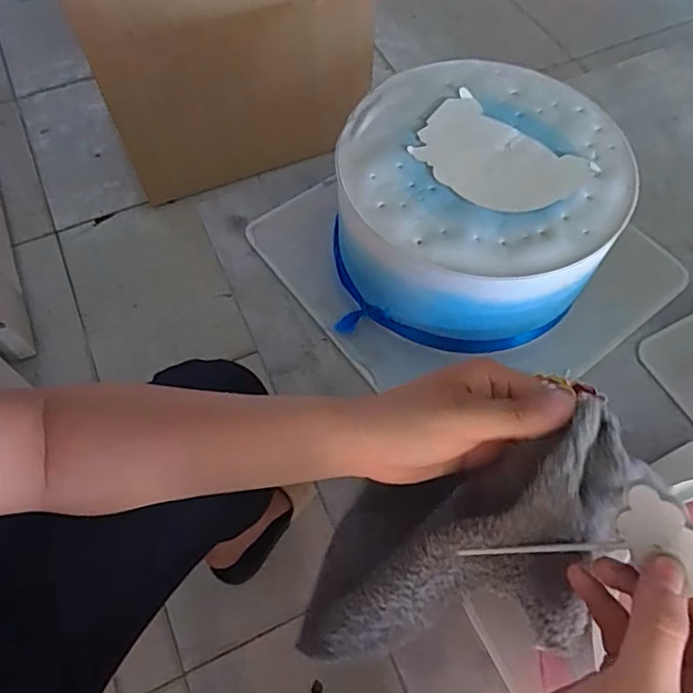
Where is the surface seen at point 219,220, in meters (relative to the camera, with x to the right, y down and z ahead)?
(-0.110, -0.109, 0.492)

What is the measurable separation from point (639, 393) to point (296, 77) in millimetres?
809

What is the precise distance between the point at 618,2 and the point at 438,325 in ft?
5.202

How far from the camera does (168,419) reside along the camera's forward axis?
325mm

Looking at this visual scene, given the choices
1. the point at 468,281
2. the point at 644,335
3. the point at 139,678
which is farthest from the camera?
the point at 139,678

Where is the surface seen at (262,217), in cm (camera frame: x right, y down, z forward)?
(-7.3, -11.3, 49.3)

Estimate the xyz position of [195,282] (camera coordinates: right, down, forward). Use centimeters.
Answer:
(-26.5, -11.3, 99.3)

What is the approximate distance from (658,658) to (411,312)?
0.822 ft

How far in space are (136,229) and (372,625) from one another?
0.941m

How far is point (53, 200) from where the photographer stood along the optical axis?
3.708 ft

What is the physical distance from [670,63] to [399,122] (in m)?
0.374

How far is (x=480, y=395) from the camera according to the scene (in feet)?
0.892

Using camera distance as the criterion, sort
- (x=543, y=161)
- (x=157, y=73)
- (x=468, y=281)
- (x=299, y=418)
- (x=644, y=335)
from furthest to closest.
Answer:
(x=157, y=73) → (x=644, y=335) → (x=543, y=161) → (x=468, y=281) → (x=299, y=418)

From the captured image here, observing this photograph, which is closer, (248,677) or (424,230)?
(424,230)

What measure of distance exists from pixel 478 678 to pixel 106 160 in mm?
1146

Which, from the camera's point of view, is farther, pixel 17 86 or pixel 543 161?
pixel 17 86

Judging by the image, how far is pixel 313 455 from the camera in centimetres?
29.8

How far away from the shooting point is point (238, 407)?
0.321 metres

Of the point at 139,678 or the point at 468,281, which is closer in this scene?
the point at 468,281

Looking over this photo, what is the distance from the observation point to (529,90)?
42.2 cm

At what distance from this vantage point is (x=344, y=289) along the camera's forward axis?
441mm

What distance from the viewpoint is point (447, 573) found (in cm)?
29.5

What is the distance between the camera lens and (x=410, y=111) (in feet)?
1.339
